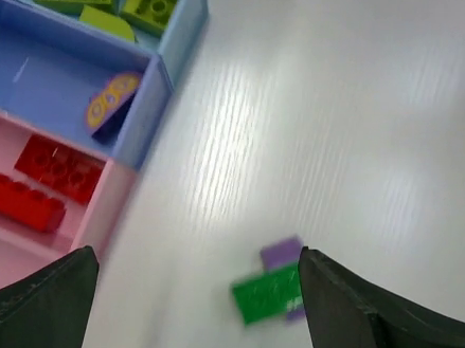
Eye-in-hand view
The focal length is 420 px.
After a horizontal flip of this photo, the gripper would be on which side of the narrower pink bin red legos near column 19, row 201: left or right?
a. right b. left
b. left
In a left-to-right scan of the image, is the narrower pink bin red legos near column 19, row 201 met after or before the midpoint?
a. before b. after
a. before
